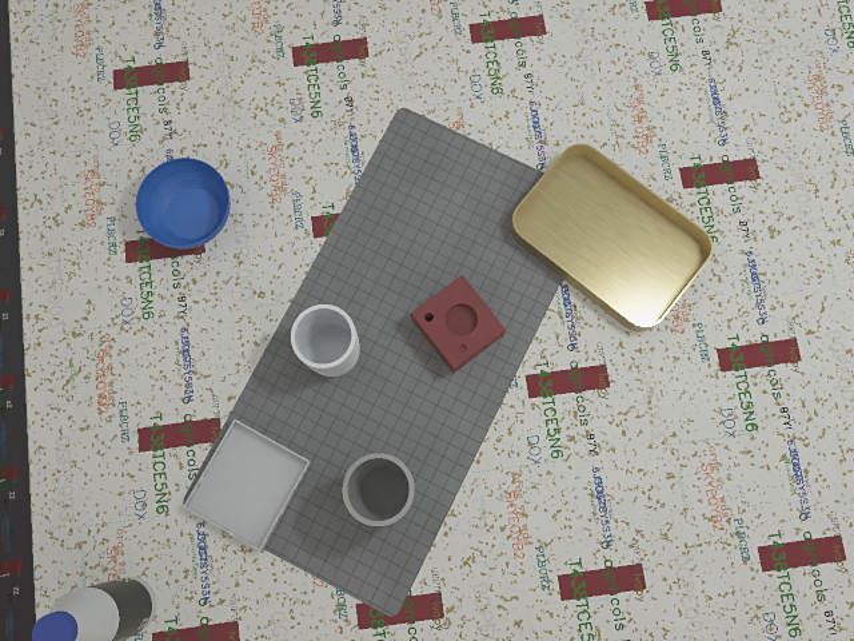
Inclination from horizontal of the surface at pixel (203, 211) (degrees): 0 degrees
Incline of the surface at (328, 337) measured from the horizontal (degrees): 0 degrees
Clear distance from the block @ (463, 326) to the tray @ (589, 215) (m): 0.072 m
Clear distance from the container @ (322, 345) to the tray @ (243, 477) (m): 0.078 m
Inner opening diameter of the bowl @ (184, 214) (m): 0.092 m
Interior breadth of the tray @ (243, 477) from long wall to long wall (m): 0.083 m
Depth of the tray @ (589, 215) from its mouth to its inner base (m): 0.024 m
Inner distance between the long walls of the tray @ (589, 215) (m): 0.118 m
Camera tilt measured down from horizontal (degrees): 78 degrees
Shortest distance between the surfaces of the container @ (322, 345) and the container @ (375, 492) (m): 0.087 m
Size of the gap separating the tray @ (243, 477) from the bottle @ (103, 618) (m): 0.078 m
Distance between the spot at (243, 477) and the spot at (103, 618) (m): 0.189 m
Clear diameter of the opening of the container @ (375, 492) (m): 0.055 m
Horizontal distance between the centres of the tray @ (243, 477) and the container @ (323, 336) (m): 0.155 m
